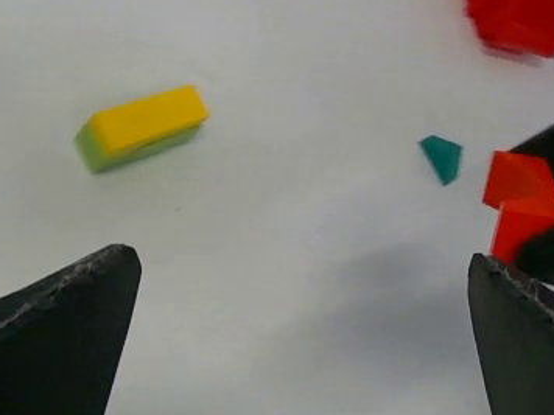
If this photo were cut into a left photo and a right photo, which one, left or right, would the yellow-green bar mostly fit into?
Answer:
left
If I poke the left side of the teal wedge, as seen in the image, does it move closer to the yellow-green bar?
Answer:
no
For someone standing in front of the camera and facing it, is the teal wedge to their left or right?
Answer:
left
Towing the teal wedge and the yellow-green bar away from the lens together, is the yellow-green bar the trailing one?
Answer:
yes
